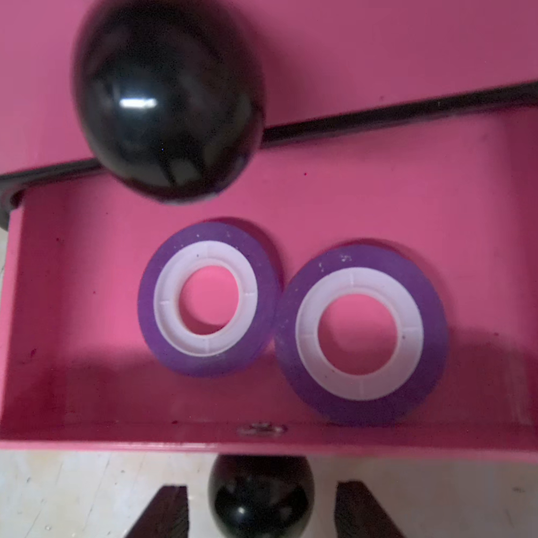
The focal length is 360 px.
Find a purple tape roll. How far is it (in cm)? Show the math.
Location: (362, 400)
Edges: (276, 335), (448, 335)
Size in the image = 448 − 276 = 172 px
True size ≈ 5.7 cm
Distance = focal length × true size ÷ size in the image = 360 × 5.7 ÷ 172 = 11.9 cm
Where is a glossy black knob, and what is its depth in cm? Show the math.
Location: (169, 83)
Edges: (74, 96), (263, 96)
Size in the image = 263 − 74 = 189 px
True size ≈ 3.2 cm
Distance = focal length × true size ÷ size in the image = 360 × 3.2 ÷ 189 = 6.1 cm
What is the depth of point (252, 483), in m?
0.097
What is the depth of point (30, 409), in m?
0.131
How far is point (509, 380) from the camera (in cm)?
11.7
